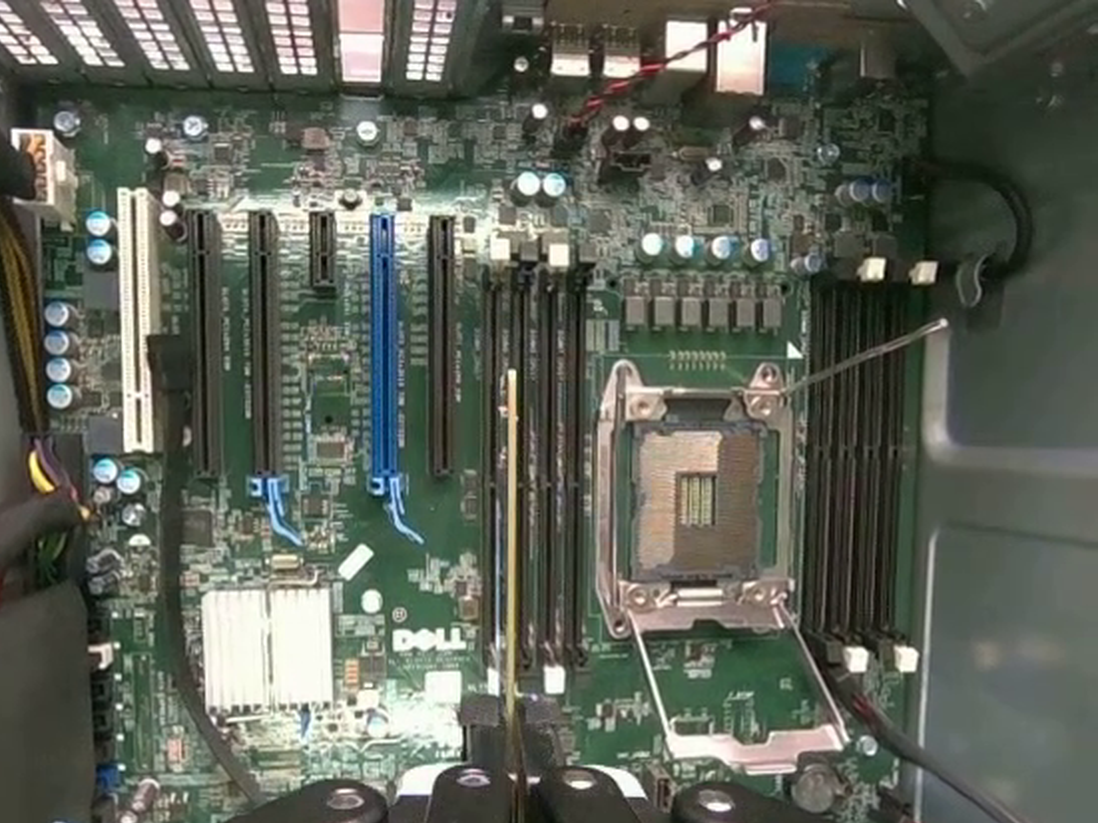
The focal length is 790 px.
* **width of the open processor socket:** 0.077m.
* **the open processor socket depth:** 0.293m.
